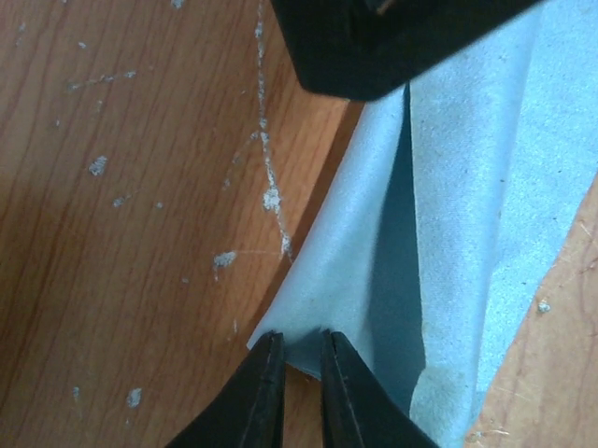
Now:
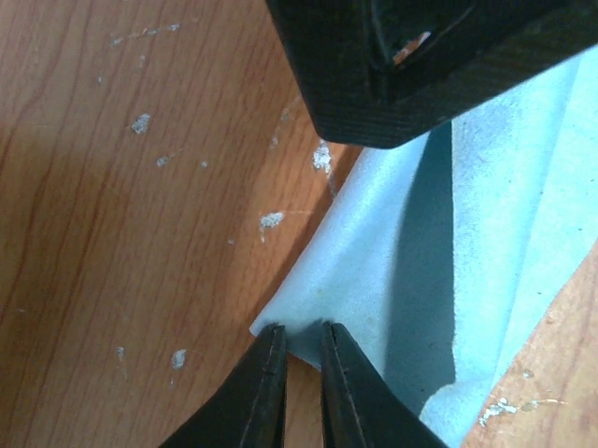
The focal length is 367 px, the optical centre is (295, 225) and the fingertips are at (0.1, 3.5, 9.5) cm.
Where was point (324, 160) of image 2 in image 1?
[274, 201]
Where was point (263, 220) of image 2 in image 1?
[216, 259]
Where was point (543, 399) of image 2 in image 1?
[486, 429]
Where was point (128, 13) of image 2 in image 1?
[86, 60]
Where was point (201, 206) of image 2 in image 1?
[156, 246]
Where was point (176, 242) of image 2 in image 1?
[132, 280]
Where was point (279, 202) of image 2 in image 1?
[232, 241]
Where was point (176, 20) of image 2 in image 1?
[132, 67]
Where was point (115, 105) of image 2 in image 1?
[73, 147]
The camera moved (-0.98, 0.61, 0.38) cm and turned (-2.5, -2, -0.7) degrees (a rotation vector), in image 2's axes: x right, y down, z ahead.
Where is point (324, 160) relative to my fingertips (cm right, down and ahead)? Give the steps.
In image 1: (274, 201)
Lens distortion: small
With the camera's turn undone = (274, 201) rotated by (2.5, 2, 0.7) degrees = (287, 185)
Shift in x = 287 - 324 = -37 px
Pixels from centre = 287 - 295 = -8 px
Depth = (focal length * move right - pixels from centre * move ahead) / shift = (367 * (-0.98) - (-8) * 0.38) / (-37) = (-359.66 - (-3.04)) / (-37) = -356.62 / (-37) = 9.6 cm
Right of the camera = (x - centre x) * depth / focal length = (324 - 295) * 9.6 / 367 = 0.8 cm
Down from the camera = (y - centre y) * depth / focal length = (160 - 225) * 9.6 / 367 = -1.7 cm
From the fingertips = (right, down, depth) - fingertips = (0.8, -1.7, 9.6) - (0.1, 3.5, 9.5) = (0.7, -5.2, 0.1) cm
Between the fingers? no
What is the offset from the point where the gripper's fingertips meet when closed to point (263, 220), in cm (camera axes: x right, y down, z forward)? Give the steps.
In image 1: (216, 259)
Lens distortion: small
With the camera's turn undone = (216, 259) rotated by (2.5, 2, 0.7) degrees = (229, 242)
Shift in x = 229 - 263 = -34 px
Pixels from centre = 229 - 295 = -66 px
Depth = (focal length * move right - pixels from centre * move ahead) / shift = (367 * (-0.98) - (-66) * 0.38) / (-34) = (-359.66 - (-25.08)) / (-34) = -334.58 / (-34) = 9.8 cm
Right of the camera = (x - centre x) * depth / focal length = (263 - 295) * 9.8 / 367 = -0.9 cm
Down from the camera = (y - centre y) * depth / focal length = (220 - 225) * 9.8 / 367 = -0.1 cm
From the fingertips = (right, down, depth) - fingertips = (-0.9, -0.1, 9.8) - (0.1, 3.5, 9.5) = (-1.0, -3.6, 0.3) cm
Between the fingers? no
